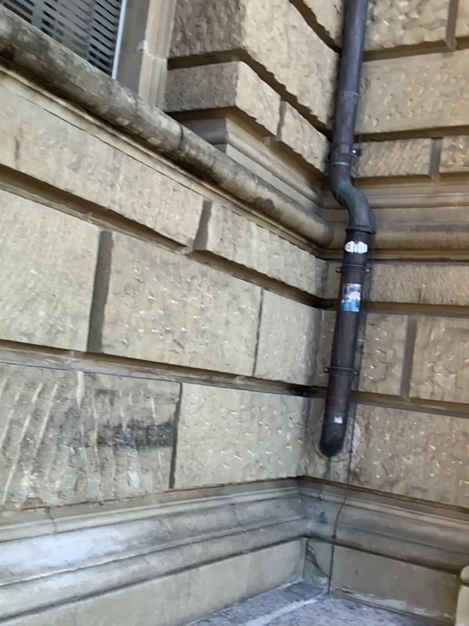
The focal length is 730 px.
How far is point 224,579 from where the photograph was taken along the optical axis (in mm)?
3144

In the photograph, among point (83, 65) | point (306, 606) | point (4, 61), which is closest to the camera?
point (4, 61)

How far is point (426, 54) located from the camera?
13.7ft

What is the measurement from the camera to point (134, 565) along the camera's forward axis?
2.62m

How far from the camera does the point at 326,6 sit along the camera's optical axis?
13.4 ft

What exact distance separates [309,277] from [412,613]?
1.78 metres

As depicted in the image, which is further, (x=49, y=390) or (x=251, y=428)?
(x=251, y=428)

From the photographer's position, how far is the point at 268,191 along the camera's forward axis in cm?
362

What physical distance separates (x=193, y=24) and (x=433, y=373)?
2150 mm

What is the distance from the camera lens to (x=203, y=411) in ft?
10.3

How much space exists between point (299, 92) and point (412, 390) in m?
1.71

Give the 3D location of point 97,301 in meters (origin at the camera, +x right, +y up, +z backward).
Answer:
(-0.48, 0.04, -2.53)

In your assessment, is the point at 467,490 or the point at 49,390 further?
the point at 467,490

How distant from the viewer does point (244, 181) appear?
3.36m

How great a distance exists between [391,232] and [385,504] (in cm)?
149

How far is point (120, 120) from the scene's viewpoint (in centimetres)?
255

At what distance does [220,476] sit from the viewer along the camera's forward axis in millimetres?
3261

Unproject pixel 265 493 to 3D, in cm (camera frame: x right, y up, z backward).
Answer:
(16, -92, -367)

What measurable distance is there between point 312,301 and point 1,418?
2.19 meters

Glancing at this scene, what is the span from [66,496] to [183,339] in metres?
0.82

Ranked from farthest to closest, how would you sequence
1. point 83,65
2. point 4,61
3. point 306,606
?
point 306,606
point 83,65
point 4,61

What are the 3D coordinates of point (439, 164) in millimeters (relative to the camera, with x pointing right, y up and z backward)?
(1143, 826, -4032)
